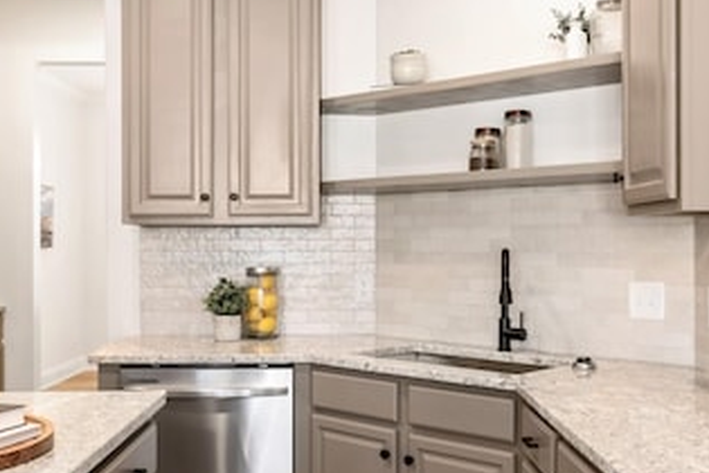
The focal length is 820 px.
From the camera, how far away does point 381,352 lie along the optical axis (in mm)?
3180

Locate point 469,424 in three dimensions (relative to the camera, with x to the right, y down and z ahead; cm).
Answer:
(36, 58, 250)

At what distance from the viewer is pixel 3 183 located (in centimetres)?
571

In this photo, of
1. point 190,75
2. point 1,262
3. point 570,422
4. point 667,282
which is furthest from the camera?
point 1,262

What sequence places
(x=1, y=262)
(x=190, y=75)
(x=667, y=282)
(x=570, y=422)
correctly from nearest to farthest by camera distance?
(x=570, y=422) → (x=667, y=282) → (x=190, y=75) → (x=1, y=262)

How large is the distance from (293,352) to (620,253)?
49.2 inches

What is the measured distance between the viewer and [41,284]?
20.1 feet

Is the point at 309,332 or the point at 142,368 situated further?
the point at 309,332

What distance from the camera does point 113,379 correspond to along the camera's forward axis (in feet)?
10.1

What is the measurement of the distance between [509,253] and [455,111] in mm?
650

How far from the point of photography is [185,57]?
11.3 feet

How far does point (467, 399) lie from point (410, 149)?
137cm

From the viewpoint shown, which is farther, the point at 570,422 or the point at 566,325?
the point at 566,325

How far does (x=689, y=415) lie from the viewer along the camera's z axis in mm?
1822

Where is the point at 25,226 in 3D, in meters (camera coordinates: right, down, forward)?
(-2.22, -0.06, 5.67)

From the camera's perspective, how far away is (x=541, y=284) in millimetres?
3075

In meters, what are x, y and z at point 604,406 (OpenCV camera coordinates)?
(0.61, 0.42, 1.96)

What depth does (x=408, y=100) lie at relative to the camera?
3313 mm

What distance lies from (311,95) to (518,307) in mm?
1214

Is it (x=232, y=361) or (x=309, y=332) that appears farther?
(x=309, y=332)

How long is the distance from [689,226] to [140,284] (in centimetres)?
232

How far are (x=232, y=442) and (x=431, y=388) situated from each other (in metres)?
0.84

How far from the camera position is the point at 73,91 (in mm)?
7415
